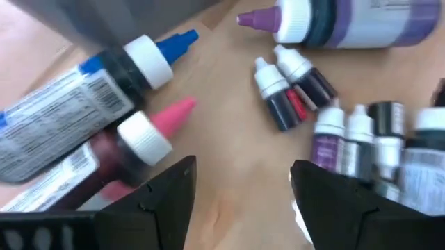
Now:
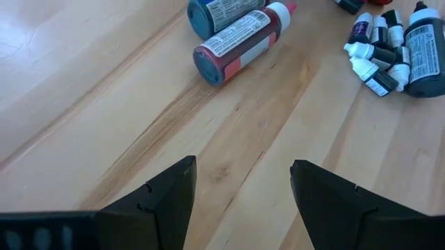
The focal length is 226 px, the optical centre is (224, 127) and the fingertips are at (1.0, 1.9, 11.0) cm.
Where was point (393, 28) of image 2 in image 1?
[384, 140]
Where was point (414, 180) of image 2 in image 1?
out of view
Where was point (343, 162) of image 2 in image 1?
out of view
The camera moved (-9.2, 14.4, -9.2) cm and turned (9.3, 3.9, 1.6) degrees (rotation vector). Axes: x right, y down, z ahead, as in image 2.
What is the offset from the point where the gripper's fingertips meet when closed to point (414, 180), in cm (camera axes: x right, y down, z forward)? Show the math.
Match in image 1: out of view, so can't triangulate
Depth: about 19.5 cm
Right of the camera: about 16.7 cm
Down from the camera: about 4.7 cm
Offset = (right, down, depth) - fingertips = (16.7, 4.7, 19.5) - (1.0, 1.9, 11.0) = (15.7, 2.8, 8.5) cm
Would the fingertips close on that exact spot? no
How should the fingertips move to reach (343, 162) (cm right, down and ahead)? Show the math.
Match in image 1: out of view, so can't triangulate
Depth: about 19.0 cm
Right of the camera = (x - centre x) * depth / focal length = (343 - 224) * 19.0 / 226 = 10.0 cm
Down from the camera = (y - centre y) * depth / focal length = (162 - 127) * 19.0 / 226 = 2.9 cm
Offset = (right, down, depth) - fingertips = (10.0, 2.9, 19.0) - (1.0, 1.9, 11.0) = (9.0, 1.0, 8.0) cm
Would the fingertips close on that exact spot? no
